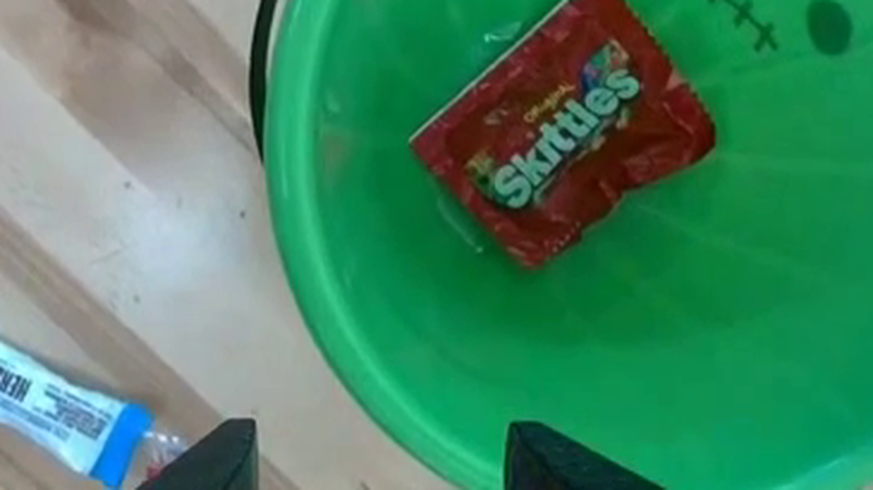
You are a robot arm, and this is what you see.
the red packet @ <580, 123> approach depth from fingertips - 17.6 centimetres.
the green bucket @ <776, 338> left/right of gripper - Right.
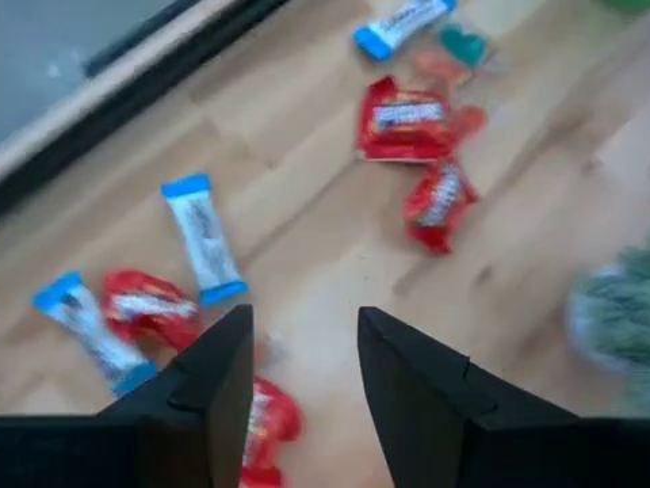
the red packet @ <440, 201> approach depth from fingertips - 22.6 centimetres.
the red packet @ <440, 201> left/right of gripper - Right.
